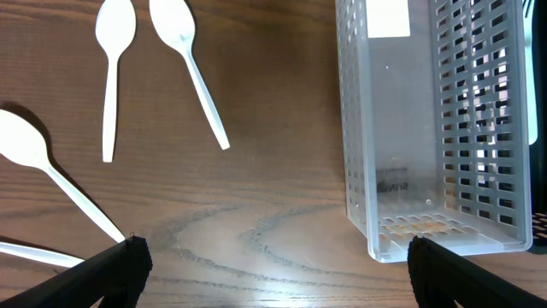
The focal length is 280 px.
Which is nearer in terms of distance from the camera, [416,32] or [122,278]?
[122,278]

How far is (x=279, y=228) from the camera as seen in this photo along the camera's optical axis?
0.291 metres

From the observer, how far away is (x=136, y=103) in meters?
0.278

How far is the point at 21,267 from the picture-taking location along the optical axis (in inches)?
10.61

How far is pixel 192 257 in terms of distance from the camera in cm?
28.3

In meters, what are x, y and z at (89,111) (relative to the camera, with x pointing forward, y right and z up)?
(0.274, -0.186, 0.043)

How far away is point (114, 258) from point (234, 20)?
26.7 cm

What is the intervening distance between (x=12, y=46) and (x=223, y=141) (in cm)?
22.3

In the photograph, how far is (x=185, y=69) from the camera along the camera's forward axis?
0.281 meters

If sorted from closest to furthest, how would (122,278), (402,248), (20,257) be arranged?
(122,278) → (402,248) → (20,257)

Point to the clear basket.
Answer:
[427,128]

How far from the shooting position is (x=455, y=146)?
0.281 m

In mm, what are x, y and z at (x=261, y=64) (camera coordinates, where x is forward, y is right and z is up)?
(288, -15, 94)

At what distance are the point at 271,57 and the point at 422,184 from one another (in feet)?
0.698

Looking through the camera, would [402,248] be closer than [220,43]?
Yes

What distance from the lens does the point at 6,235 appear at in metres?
0.268

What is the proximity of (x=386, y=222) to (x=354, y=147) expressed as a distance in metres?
0.089

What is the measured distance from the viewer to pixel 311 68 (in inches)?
11.53
